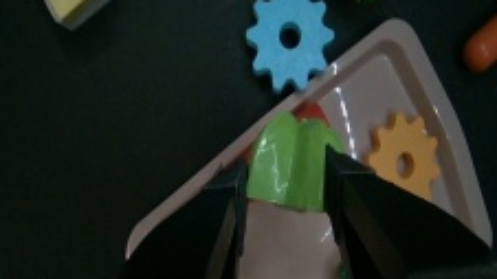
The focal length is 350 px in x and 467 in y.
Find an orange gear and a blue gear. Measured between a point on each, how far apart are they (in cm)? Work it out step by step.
Orange gear: pixel (403, 150), depth ≈ 20.6 cm
Blue gear: pixel (291, 36), depth ≈ 20.4 cm
Gap in the image plane ≈ 8.4 cm
Depth gap = 20.6 - 20.4 = 0.2 cm
Distance = √(gap in the image plane² + depth gap²) = √(8.4² + 0.2²) = 8.4 cm
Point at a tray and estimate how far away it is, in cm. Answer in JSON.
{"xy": [289, 262], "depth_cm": 20.9}
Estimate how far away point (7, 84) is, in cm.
18.5
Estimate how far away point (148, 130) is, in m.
0.197
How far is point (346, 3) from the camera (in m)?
0.210
